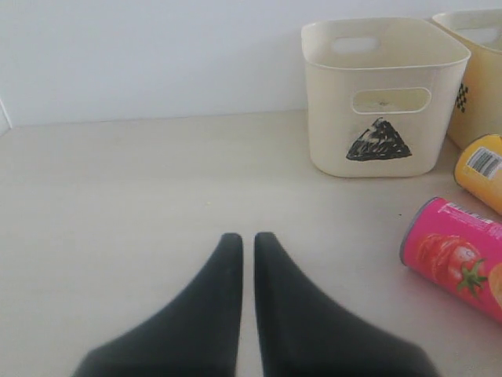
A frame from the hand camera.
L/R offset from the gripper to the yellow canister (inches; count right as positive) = +9
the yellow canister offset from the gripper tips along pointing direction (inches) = 10
